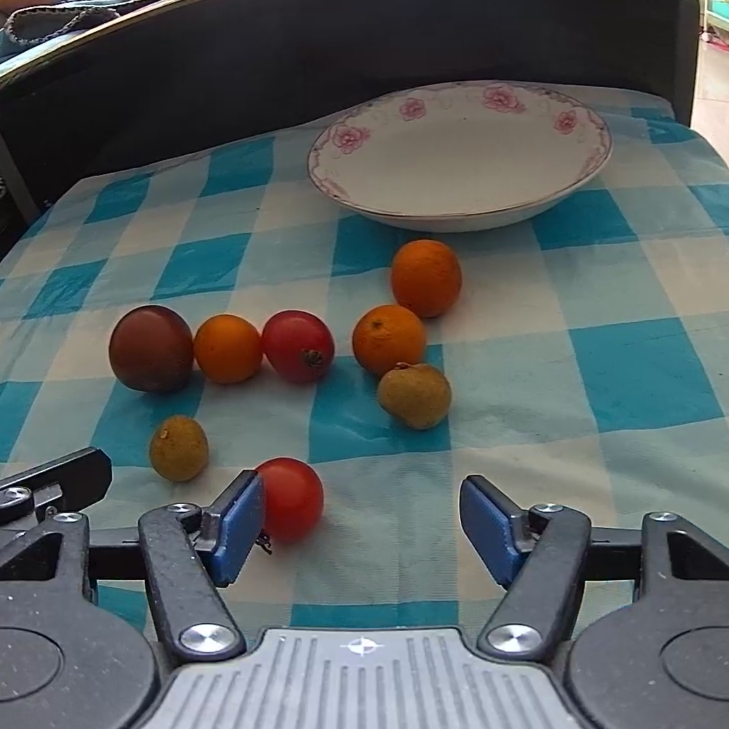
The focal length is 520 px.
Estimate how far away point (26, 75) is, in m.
0.335
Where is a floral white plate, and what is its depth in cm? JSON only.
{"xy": [474, 154], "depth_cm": 31.7}
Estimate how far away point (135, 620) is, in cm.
15.9
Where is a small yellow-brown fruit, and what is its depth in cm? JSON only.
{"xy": [416, 394], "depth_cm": 18.6}
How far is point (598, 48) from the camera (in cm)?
31.5
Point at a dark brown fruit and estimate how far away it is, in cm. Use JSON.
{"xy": [152, 342], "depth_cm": 22.2}
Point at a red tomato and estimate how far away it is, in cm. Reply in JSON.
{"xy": [298, 342], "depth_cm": 21.7}
